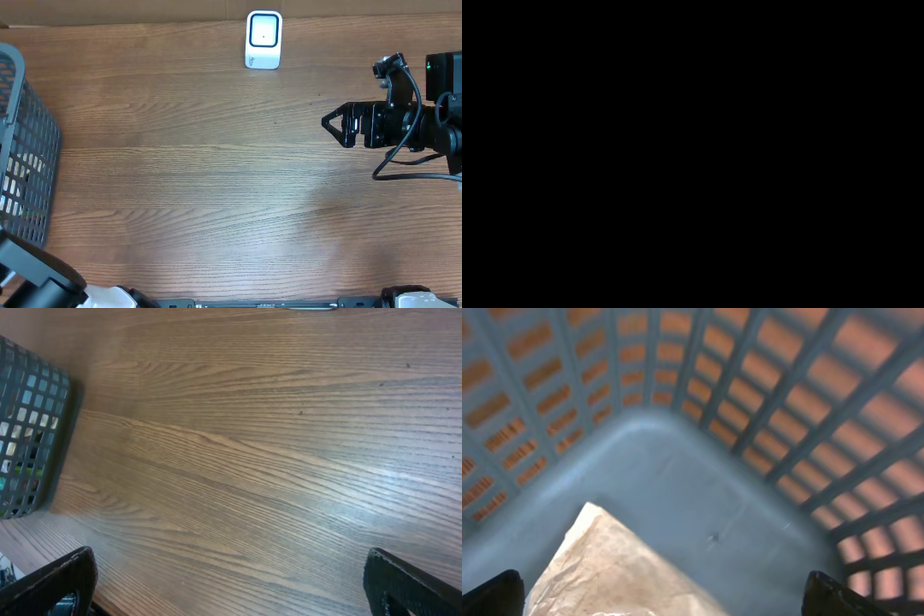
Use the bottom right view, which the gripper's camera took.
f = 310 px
gap fingertips the crinkled tan packet at <629, 583> ... 12.9 centimeters
